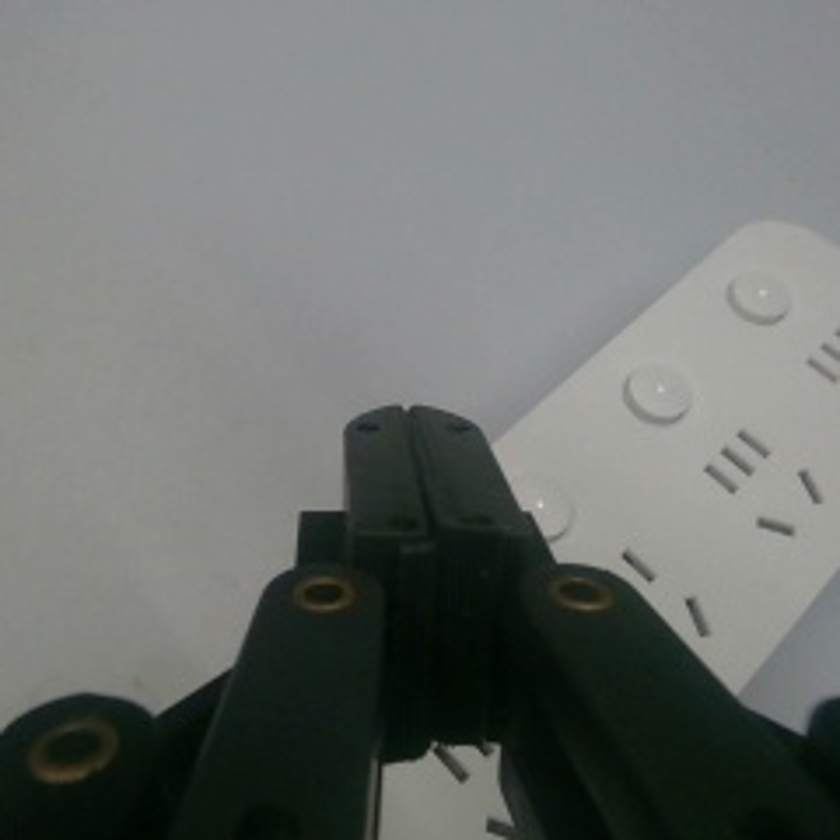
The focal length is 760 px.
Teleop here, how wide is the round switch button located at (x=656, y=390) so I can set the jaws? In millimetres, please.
15 millimetres
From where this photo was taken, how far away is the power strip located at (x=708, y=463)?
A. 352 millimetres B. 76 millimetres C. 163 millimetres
C
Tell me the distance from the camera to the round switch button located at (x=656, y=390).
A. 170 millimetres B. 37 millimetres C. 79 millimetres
A
